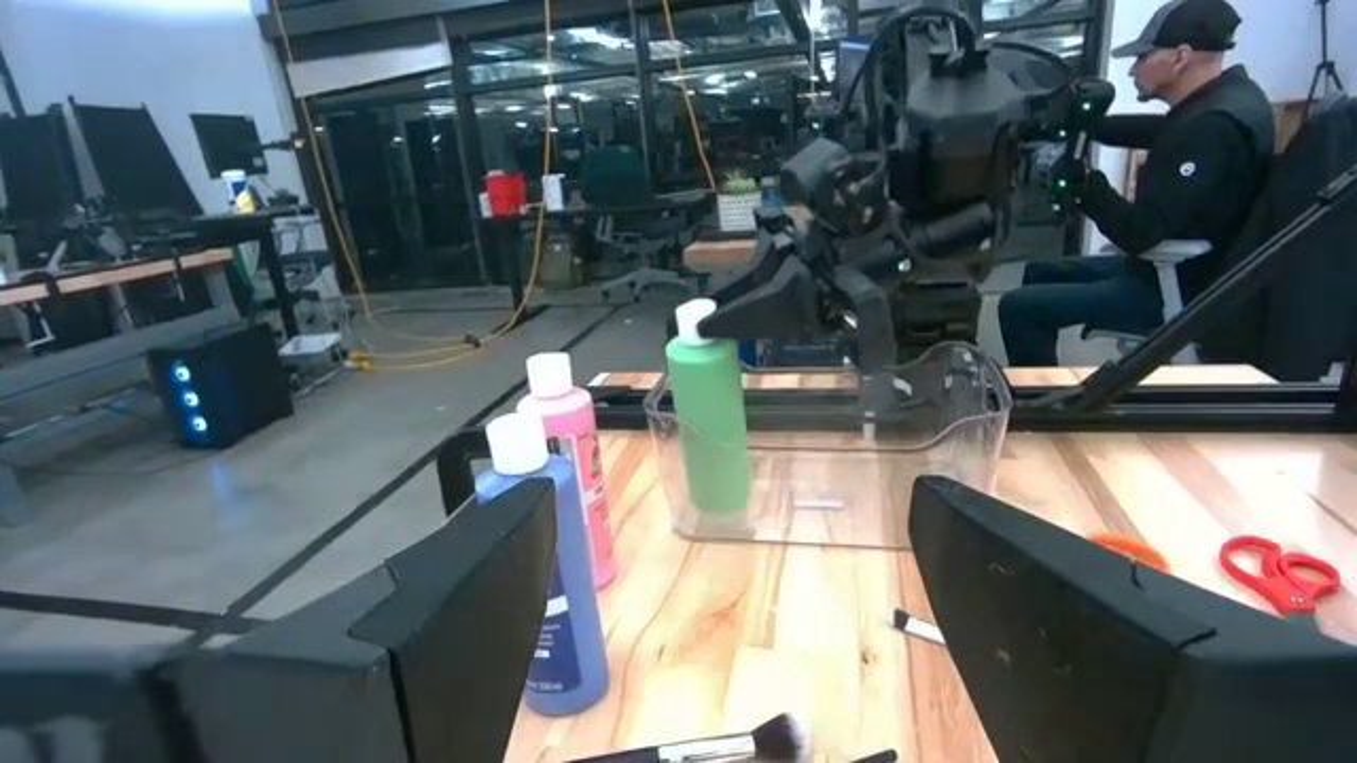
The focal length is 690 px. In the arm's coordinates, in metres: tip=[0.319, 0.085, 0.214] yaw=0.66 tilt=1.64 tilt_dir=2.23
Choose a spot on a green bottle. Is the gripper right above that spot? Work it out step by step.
Green bottle: pixel (707, 424)
Where the gripper would land: below the image
Error right in the image ≈ -0.006 m
Error up in the image ≈ 0.356 m
Image right, in the arm's axes = (cos(yaw), sin(yaw)) = (cos(0.66), sin(0.66)) = (0.790, 0.613)
Image up, in the arm's axes = (-sin(yaw), cos(yaw)) = (-0.613, 0.790)
Move = error right × image right + error up × image up = -0.006 × (0.790, 0.613) + 0.356 × (-0.613, 0.790) = (-0.223, 0.278) m
Goal = tip + move = (0.319, 0.085) + (-0.223, 0.278) = (0.096, 0.363) m
Length of the move = √((-0.223)² + 0.278²) = 0.356 m
Lined up (within 0.02 m)? 0.356 ≥ 0.02, so no
